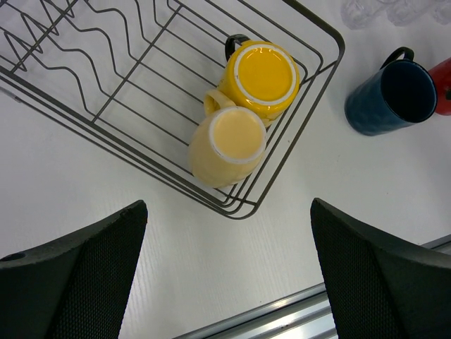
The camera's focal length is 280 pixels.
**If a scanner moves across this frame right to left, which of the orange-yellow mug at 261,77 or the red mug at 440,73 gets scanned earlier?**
the red mug

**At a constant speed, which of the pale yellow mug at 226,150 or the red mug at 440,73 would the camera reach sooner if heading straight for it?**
the pale yellow mug

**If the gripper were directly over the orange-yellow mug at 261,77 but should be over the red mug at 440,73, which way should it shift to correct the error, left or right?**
right

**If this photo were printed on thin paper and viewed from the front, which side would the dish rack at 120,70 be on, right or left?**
left

